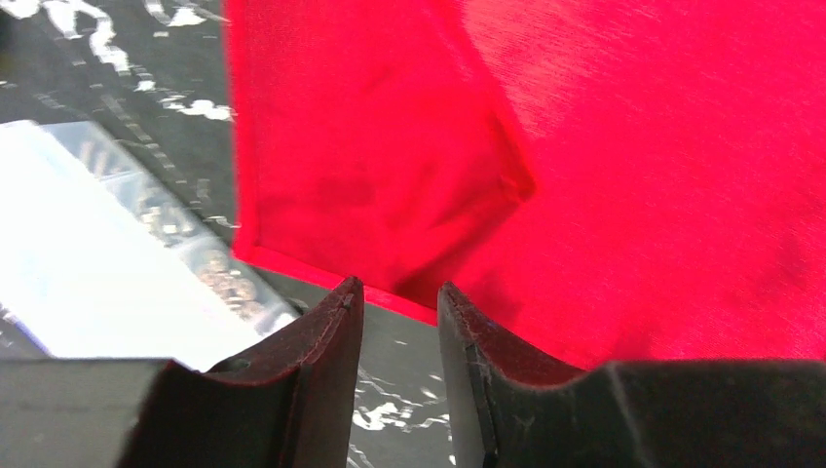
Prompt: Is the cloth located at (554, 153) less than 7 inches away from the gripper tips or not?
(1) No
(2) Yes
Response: (2)

